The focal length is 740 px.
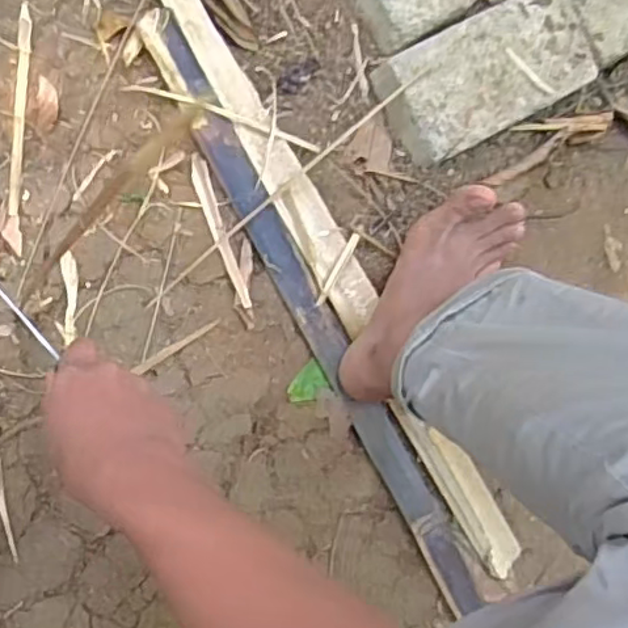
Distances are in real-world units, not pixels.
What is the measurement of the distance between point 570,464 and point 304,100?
17.61 inches

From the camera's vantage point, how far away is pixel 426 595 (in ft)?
2.390

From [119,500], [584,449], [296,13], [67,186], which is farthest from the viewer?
[296,13]

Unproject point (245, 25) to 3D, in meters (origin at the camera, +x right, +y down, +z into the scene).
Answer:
(-0.068, -0.279, 0.727)

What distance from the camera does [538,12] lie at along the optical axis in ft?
2.540

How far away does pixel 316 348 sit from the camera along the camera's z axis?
27.99 inches

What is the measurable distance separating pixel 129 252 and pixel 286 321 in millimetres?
162

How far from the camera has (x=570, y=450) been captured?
42.8cm

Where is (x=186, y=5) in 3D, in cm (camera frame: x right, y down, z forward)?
(-12.0, -28.8, 69.6)

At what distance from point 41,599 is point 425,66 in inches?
23.53

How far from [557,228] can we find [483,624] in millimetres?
527

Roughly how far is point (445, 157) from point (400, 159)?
0.043 metres

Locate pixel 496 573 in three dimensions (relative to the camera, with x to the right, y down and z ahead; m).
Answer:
(0.174, 0.254, 0.746)

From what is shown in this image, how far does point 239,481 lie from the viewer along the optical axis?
2.261ft

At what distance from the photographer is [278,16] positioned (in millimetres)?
736

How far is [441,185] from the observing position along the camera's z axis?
751 millimetres

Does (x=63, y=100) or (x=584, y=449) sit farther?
(x=63, y=100)

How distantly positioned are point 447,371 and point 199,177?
30.0 cm

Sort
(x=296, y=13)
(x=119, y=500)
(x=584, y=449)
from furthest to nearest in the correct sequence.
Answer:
(x=296, y=13)
(x=584, y=449)
(x=119, y=500)

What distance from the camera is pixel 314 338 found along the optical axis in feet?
2.330

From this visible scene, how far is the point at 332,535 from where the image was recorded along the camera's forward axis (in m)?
0.709

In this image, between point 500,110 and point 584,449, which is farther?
point 500,110

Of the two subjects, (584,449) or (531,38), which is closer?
(584,449)
